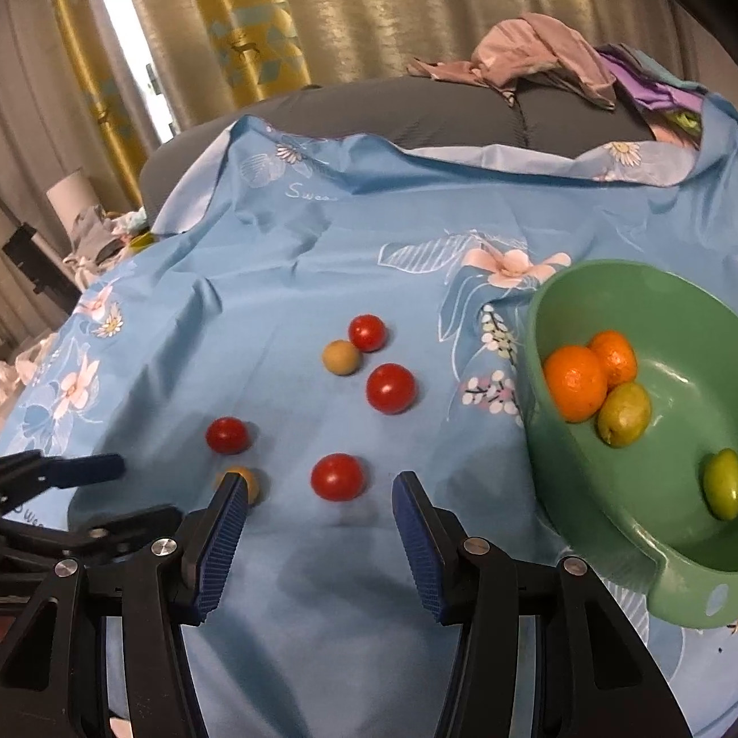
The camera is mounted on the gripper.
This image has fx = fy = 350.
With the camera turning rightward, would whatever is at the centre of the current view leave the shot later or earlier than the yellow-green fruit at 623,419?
earlier

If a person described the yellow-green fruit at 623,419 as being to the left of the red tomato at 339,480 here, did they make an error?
yes

